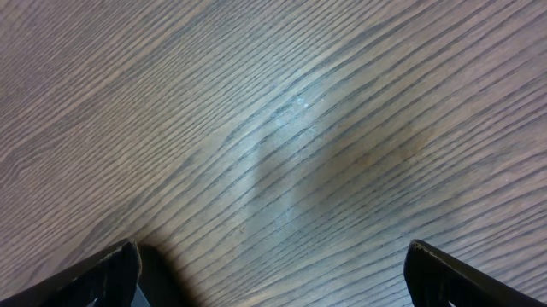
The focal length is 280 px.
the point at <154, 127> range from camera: 22.7 cm
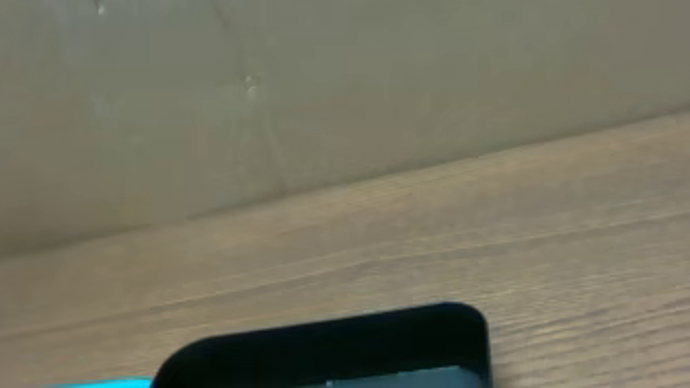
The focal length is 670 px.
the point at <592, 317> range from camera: 38.4 cm
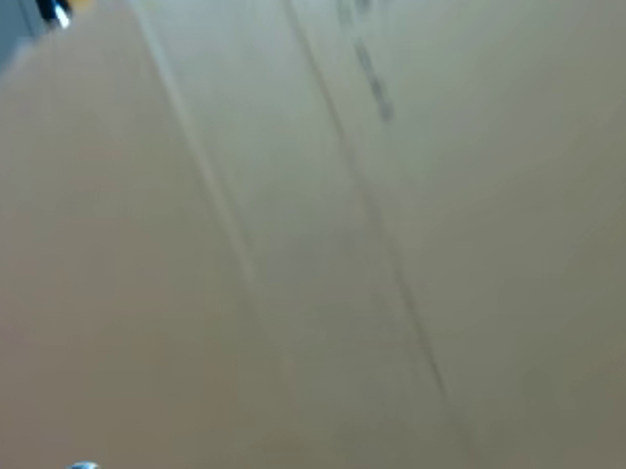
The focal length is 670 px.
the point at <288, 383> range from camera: 69.9 cm
